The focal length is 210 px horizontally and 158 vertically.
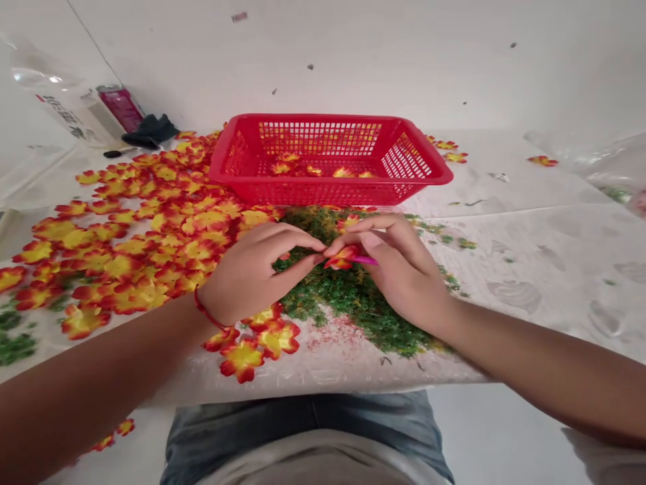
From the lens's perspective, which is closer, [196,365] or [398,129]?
[196,365]

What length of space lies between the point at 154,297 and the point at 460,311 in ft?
1.104

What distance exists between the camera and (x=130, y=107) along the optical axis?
0.388 meters

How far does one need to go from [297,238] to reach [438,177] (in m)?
0.248

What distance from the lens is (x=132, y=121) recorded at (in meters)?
0.411

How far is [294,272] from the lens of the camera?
0.700ft

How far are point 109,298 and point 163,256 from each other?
0.088 metres

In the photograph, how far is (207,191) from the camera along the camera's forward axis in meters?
0.316

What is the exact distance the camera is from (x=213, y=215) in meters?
0.274

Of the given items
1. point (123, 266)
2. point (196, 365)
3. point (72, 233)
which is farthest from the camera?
point (72, 233)

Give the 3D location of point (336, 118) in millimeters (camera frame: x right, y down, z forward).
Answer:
(25, -317, 410)

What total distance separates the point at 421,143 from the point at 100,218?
547 millimetres

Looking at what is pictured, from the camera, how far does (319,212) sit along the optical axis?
34.7cm

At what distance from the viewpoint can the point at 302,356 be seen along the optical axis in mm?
237

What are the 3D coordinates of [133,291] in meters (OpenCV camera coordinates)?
(-0.241, 0.083, 0.239)

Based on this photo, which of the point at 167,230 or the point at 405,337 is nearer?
the point at 405,337

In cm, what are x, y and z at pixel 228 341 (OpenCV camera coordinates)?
(-10.7, 15.0, 22.7)

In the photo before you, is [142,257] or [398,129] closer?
[142,257]

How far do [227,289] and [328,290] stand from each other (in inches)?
5.35

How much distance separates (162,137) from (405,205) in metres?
0.576

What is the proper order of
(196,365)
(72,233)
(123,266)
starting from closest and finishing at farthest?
(196,365)
(123,266)
(72,233)

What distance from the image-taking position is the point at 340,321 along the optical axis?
0.270 m

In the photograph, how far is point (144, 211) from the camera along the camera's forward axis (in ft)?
1.037
